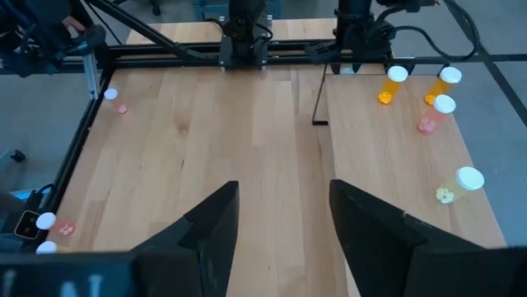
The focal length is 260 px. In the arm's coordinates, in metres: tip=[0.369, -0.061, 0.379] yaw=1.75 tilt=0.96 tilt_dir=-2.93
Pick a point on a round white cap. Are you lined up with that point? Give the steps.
Round white cap: at (469, 176)
Where the gripper would land if lowered vertically: (277, 290)
Error right in the picture ≈ 0.217 m
Error up in the picture ≈ 0.091 m
Picture right, in the arm's axes = (cos(yaw), sin(yaw)) = (cos(1.75), sin(1.75)) = (-0.178, 0.984)
Picture up, in the arm's axes = (-sin(yaw), cos(yaw)) = (-0.984, -0.178)
Move = error right × picture right + error up × picture up = 0.217 × (-0.178, 0.984) + 0.091 × (-0.984, -0.178) = (-0.128, 0.197) m
Target = tip + move = (0.369, -0.061) + (-0.128, 0.197) = (0.241, 0.136) m
Length of the move = √((-0.128)² + 0.197²) = 0.235 m
Lined up (within 0.02 m)? 0.235 ≥ 0.02, so no
